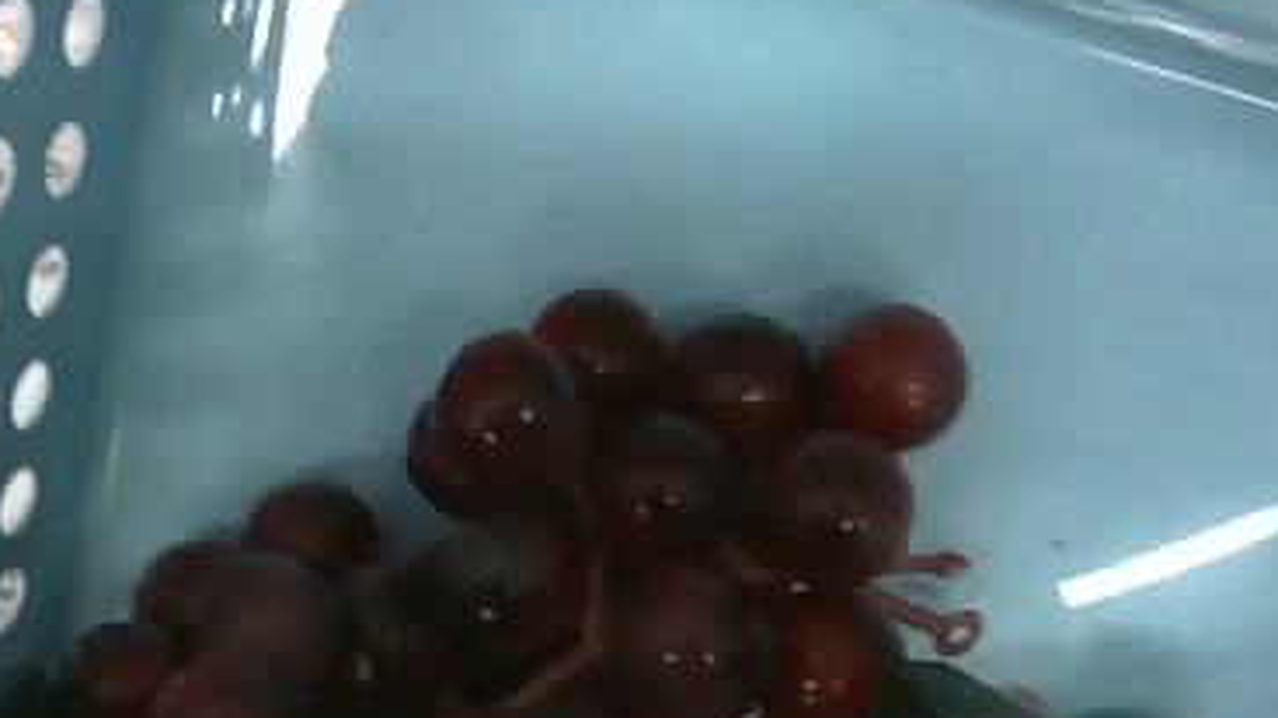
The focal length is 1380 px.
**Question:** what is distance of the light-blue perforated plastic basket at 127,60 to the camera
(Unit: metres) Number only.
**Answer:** 0.167

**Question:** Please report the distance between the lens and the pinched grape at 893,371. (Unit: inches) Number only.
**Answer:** 6.2

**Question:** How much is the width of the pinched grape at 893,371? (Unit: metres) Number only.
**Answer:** 0.017

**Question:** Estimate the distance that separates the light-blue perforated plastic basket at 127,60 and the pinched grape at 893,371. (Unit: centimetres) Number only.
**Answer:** 10.0

